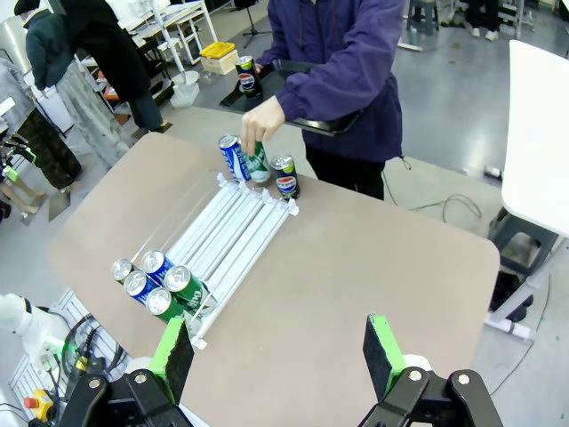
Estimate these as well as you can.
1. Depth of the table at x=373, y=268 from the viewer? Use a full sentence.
Looking through the camera, the table at x=373, y=268 is about 63.2cm away.
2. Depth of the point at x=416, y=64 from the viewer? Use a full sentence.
Looking through the camera, the point at x=416, y=64 is about 256.3cm away.
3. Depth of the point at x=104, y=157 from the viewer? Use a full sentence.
Looking through the camera, the point at x=104, y=157 is about 221.9cm away.
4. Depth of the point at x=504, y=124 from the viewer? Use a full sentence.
Looking through the camera, the point at x=504, y=124 is about 196.1cm away.
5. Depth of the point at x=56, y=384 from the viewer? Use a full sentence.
Looking through the camera, the point at x=56, y=384 is about 69.7cm away.
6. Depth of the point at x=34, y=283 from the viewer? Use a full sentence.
Looking through the camera, the point at x=34, y=283 is about 200.3cm away.
